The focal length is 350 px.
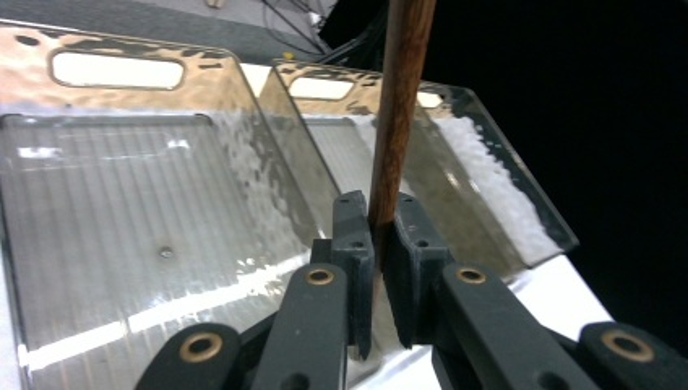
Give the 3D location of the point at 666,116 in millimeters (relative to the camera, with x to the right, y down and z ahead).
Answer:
(617, -152, 669)

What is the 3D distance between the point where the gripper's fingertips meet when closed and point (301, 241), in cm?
14.5

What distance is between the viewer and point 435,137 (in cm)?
40.5

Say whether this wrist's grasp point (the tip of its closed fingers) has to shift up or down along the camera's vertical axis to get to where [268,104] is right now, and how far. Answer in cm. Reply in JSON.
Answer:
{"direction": "up", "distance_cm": 8.9}

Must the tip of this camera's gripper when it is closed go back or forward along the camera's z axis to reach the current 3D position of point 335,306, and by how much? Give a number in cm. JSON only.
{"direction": "back", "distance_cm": 5.1}

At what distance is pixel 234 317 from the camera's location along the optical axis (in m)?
0.25

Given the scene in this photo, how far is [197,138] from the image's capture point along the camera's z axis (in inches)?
12.37

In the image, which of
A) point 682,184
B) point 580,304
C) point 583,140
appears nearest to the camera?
point 580,304

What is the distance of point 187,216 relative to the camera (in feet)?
0.89

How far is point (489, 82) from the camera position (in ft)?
2.78

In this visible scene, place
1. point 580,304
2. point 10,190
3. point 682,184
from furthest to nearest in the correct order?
point 682,184 > point 580,304 > point 10,190

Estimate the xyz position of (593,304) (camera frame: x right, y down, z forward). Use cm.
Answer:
(37.6, 16.5, 52.7)

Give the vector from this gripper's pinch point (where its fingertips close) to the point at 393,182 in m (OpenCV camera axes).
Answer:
(0.002, -0.010, -0.030)

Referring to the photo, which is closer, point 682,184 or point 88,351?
point 88,351

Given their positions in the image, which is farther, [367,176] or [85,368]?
[367,176]

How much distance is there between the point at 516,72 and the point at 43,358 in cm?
91.9

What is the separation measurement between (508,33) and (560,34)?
0.10m

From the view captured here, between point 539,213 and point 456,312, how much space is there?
472 millimetres

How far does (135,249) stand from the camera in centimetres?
23.9

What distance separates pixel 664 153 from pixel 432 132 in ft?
1.96

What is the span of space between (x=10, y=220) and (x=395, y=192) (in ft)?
0.82

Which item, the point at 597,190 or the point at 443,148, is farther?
the point at 597,190

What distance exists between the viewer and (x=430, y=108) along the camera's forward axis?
53.7 centimetres

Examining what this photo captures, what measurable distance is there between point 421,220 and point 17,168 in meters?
0.27

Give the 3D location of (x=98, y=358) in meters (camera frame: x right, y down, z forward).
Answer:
(-0.140, 0.093, 0.199)

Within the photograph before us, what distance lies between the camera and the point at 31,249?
21.0cm

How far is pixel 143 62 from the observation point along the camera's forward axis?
0.26 m
